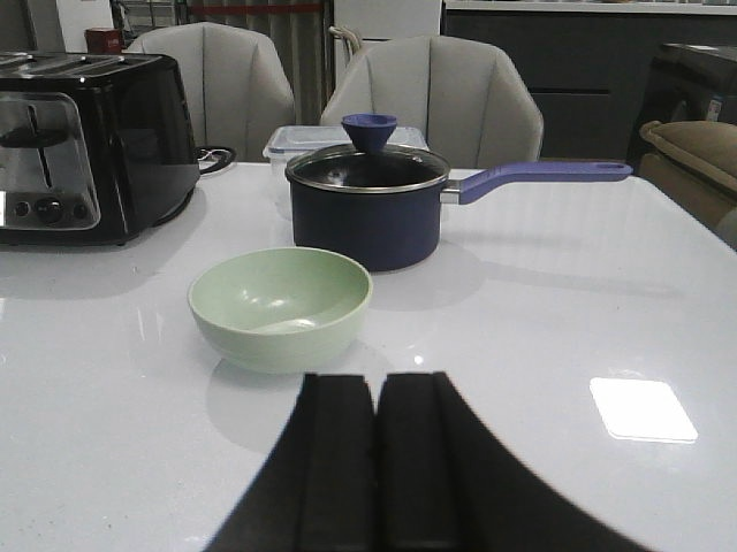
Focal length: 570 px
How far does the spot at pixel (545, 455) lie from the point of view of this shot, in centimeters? 35.4cm.
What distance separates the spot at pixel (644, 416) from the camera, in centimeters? 38.8cm.
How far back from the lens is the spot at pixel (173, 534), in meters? 0.300m.
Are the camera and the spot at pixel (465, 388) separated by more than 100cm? No.
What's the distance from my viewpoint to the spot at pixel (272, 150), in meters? 0.720m.
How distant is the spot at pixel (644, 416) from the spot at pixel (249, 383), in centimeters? 27.6cm.
